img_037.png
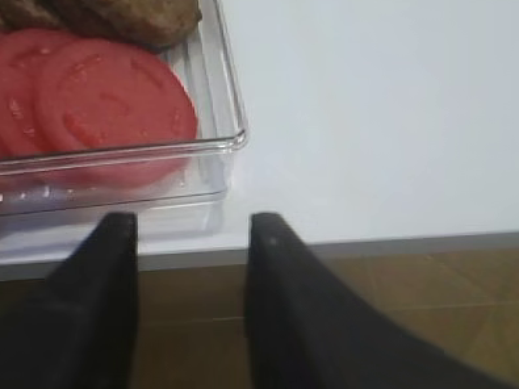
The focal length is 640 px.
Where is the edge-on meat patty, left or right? left
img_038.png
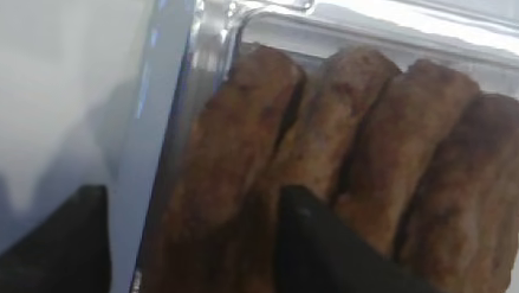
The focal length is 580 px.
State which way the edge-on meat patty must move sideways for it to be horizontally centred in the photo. left
